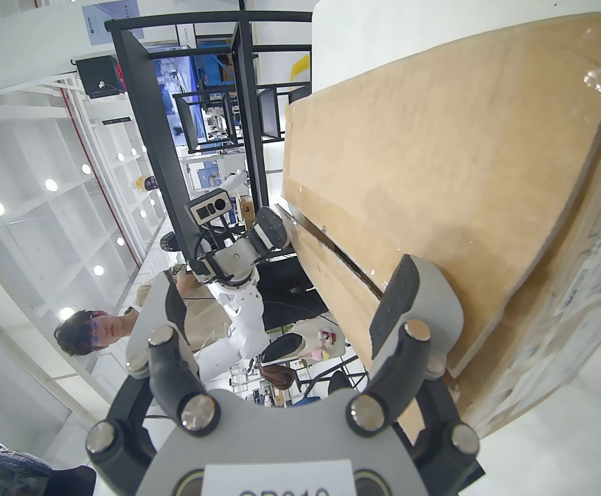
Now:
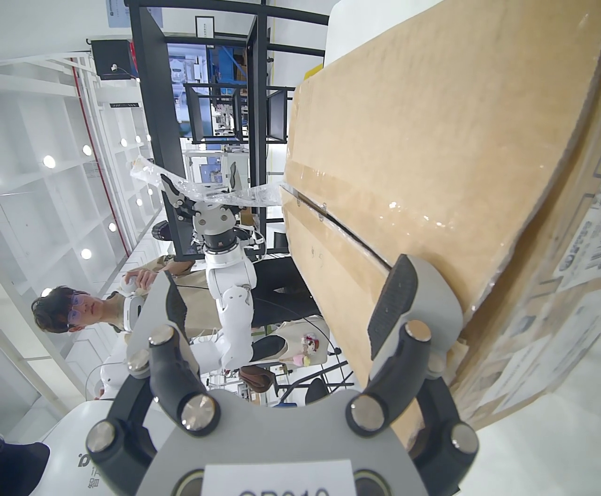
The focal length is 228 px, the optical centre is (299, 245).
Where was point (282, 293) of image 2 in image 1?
[294, 293]
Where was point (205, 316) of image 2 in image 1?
[222, 323]
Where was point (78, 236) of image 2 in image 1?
[89, 254]
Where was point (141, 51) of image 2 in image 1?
[127, 70]
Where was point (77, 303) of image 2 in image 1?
[96, 327]
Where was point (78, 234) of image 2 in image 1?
[88, 252]
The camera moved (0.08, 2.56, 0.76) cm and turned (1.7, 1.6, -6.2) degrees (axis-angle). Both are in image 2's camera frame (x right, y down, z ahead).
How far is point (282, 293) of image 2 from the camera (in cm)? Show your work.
Match in image 1: (294, 293)
Lens distortion: small
Without the rotation = (294, 293) rotated by (-1.7, -1.6, 6.2) degrees = (282, 299)
Parallax in y = 299 − 293 = 6 px, too small to triangulate
Depth ≈ 99.6 cm
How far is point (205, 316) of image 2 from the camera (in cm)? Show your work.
Match in image 1: (222, 323)
Lens distortion: small
Without the rotation = (222, 323) rotated by (-1.7, -1.6, 6.2) degrees = (205, 322)
Parallax in y = 322 − 316 = 6 px, too small to triangulate
Depth ≈ 91.6 cm
